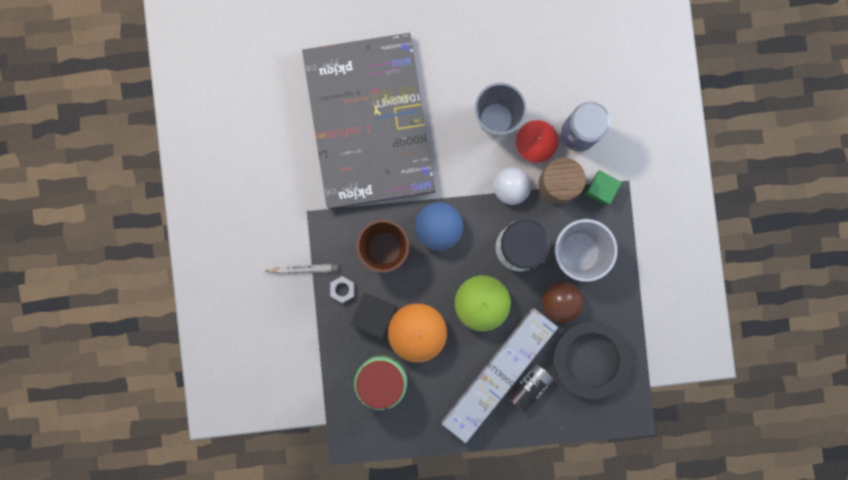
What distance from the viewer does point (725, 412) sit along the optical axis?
2.684 meters

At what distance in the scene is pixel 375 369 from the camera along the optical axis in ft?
5.944

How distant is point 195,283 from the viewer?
1.914m

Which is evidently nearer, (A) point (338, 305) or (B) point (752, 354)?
(A) point (338, 305)

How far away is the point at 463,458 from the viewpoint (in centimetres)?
268.1

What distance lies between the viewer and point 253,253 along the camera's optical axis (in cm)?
191.6

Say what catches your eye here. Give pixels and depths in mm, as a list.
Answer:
- cube (373, 315): 1864 mm
- cup (500, 109): 1920 mm

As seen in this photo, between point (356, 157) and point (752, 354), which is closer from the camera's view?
point (356, 157)

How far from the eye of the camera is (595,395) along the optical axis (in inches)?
74.13

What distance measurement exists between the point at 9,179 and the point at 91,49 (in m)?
0.305

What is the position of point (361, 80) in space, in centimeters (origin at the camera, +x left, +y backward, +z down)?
(8.7, -189.3, -22.2)

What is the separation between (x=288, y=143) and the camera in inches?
75.68

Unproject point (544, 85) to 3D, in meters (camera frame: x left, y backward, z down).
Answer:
(-0.170, -1.925, -0.219)

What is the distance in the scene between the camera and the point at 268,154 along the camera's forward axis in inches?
75.65

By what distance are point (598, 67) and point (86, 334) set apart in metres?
1.267

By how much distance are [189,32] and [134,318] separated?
0.918 metres

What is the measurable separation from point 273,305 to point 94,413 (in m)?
0.922

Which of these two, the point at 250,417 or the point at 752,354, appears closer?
the point at 250,417
